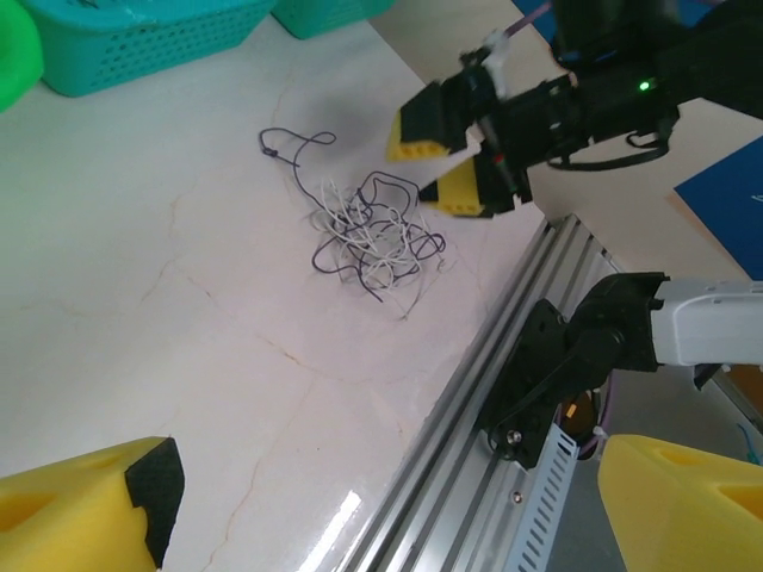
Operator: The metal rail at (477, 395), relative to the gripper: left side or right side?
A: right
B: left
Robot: A
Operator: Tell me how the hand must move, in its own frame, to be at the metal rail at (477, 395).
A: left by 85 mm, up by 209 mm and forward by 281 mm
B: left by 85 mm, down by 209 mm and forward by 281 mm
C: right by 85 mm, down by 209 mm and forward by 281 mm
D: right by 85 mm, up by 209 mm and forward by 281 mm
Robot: C
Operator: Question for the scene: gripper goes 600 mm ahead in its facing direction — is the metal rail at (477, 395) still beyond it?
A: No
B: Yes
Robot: A
